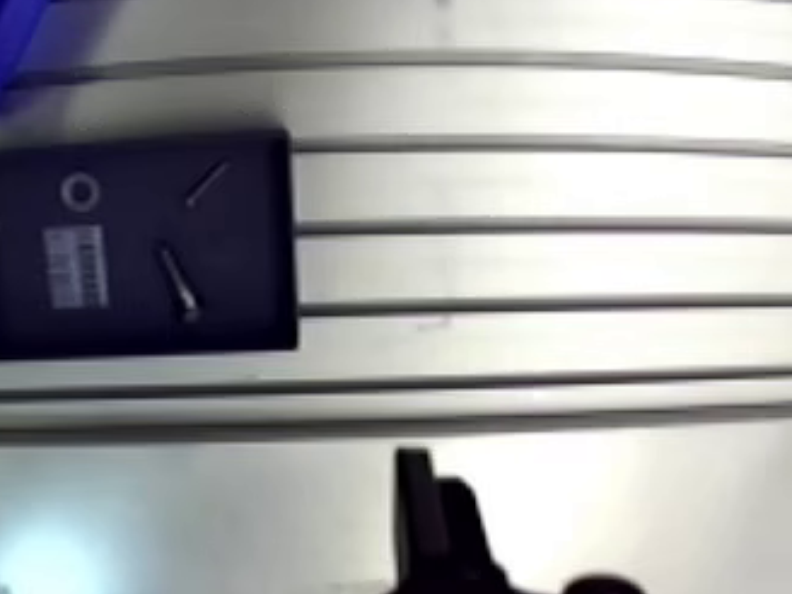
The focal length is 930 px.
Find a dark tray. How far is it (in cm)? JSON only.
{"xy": [66, 216], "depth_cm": 53.5}
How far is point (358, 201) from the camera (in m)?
0.54
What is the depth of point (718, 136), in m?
0.53
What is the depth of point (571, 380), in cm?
58.2
